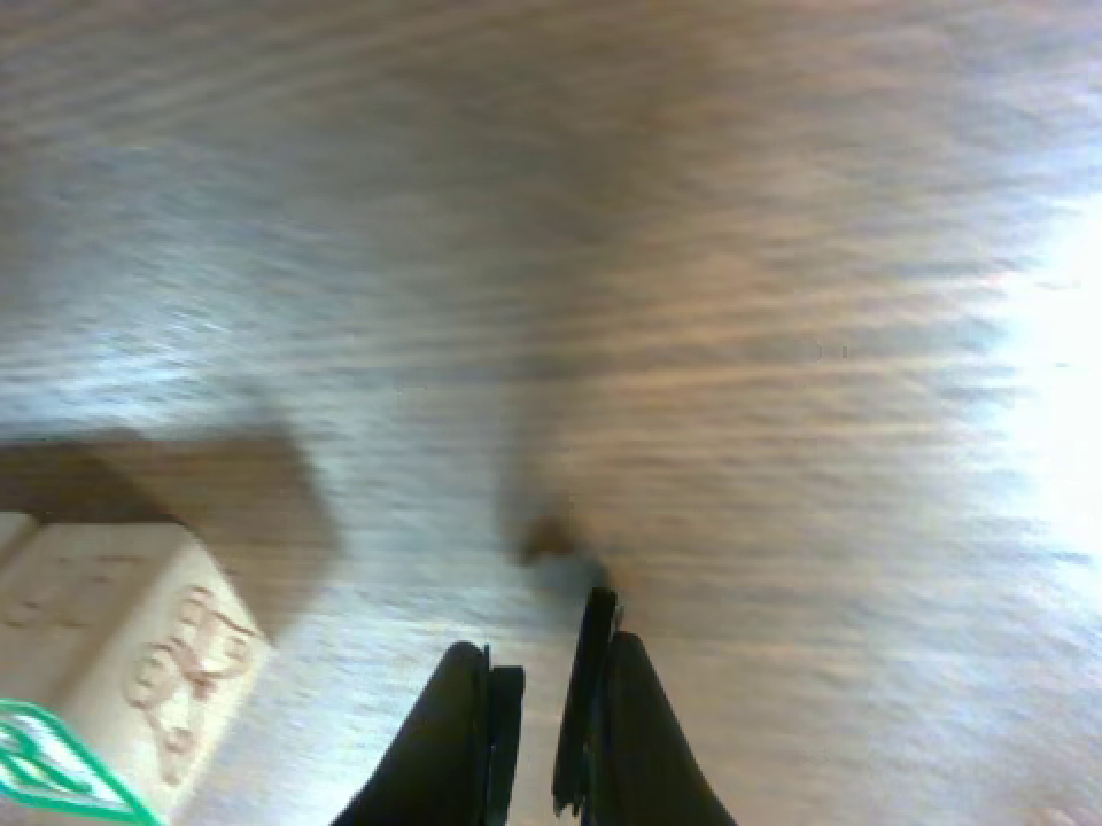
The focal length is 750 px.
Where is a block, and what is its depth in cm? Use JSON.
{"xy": [104, 634], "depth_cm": 9.9}
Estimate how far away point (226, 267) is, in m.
0.081
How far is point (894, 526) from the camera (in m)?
0.079
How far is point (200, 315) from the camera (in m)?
0.086
